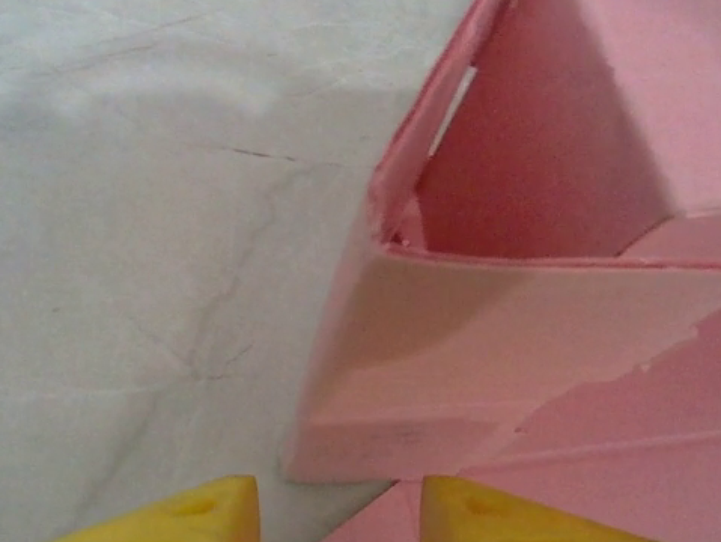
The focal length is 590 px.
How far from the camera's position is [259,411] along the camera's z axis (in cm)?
13.7

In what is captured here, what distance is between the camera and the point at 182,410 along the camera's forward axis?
0.133 m

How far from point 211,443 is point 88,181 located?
79 millimetres

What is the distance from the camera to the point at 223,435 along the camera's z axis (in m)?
0.132

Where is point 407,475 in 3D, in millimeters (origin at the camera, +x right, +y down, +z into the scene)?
(10, 46, 131)

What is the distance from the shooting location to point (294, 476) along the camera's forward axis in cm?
12.6

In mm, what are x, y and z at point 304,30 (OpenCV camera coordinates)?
(-19, -81, 201)

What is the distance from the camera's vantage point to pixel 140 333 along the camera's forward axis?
0.140 meters

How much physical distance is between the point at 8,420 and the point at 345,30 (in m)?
0.158

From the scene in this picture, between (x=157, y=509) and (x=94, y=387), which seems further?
(x=94, y=387)

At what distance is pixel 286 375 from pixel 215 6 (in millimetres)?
132

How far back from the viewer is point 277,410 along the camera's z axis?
5.42 inches

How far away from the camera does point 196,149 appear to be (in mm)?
169

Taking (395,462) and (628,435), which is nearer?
(395,462)

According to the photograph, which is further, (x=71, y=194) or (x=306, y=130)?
(x=306, y=130)

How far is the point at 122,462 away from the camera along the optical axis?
0.125 metres

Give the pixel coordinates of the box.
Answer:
[539, 331]

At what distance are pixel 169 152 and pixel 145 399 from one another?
0.236 feet
